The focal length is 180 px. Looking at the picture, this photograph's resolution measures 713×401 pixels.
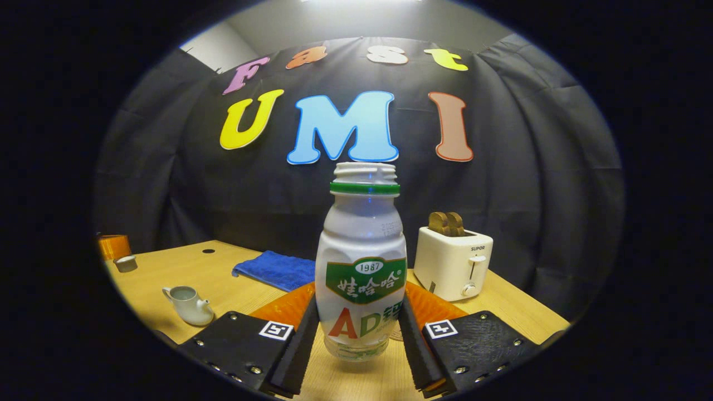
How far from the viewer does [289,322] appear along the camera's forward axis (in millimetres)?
72

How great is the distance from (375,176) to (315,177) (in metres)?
0.470

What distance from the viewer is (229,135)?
0.552 m

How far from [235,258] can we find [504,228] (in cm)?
93.7

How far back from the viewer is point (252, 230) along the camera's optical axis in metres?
0.569

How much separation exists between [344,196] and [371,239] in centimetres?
2.7

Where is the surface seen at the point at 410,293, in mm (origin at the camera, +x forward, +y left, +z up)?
(110, -38, -72)

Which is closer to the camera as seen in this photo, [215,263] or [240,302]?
[240,302]

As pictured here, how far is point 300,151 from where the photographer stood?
1.721ft

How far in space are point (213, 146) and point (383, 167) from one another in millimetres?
834

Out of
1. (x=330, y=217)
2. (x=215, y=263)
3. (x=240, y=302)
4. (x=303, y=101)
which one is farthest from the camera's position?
(x=303, y=101)

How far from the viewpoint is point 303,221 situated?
1.778 ft

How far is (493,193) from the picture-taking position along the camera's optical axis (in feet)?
1.534

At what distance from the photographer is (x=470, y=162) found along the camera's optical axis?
0.480 meters

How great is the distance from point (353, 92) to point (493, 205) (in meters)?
0.646

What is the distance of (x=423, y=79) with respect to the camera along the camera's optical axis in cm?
48.8

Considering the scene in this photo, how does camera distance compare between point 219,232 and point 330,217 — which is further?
point 219,232

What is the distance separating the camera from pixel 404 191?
0.504 meters

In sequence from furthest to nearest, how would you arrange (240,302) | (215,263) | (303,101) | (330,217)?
(303,101) > (215,263) > (240,302) > (330,217)

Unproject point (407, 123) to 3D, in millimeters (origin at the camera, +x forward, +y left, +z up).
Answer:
(494, -157, 289)

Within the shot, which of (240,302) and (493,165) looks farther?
(493,165)

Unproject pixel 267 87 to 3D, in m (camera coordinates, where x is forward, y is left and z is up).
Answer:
(0.553, 0.403, 0.594)

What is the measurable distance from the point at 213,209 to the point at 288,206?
36.9 centimetres
